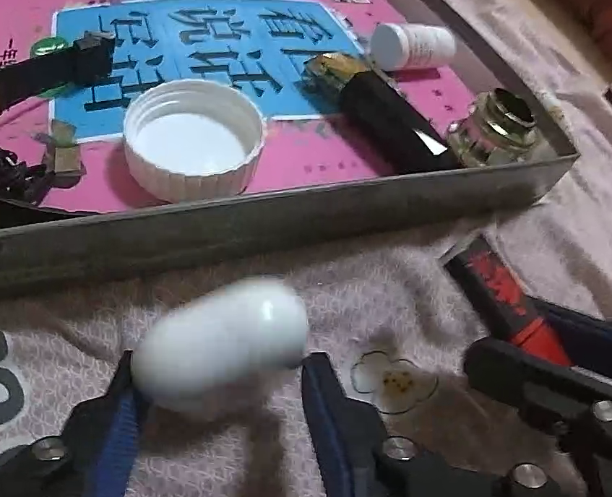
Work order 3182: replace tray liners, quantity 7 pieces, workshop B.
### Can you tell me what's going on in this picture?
A dark gripper has its jaws around a smooth, blurred white object above a patterned cloth, in front of a metal-edged tray holding a white cap and other small items.

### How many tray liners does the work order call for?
The work order calls for 7 tray liners.

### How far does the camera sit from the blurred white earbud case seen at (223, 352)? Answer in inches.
The blurred white earbud case seen at (223, 352) sits about 4.0 inches away.

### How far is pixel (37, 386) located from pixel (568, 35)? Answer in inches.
About 26.2 inches, straight-line.

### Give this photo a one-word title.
Gripping

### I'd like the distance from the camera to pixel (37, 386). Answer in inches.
4.4 inches from the camera.

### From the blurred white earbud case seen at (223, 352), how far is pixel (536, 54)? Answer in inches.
My estimate is 15.4 inches.

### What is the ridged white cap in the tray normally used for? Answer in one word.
Sealing

